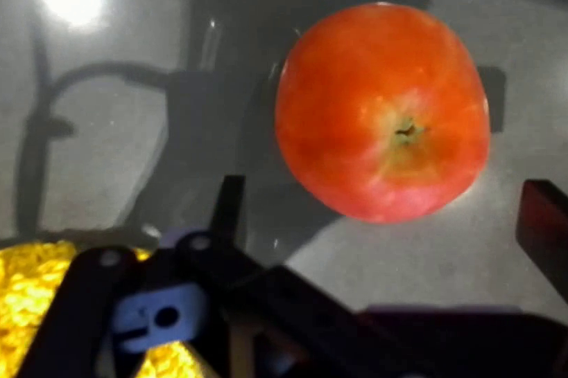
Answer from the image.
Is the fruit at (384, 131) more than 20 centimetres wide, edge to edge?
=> nope
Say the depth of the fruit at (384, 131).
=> 0.166 metres
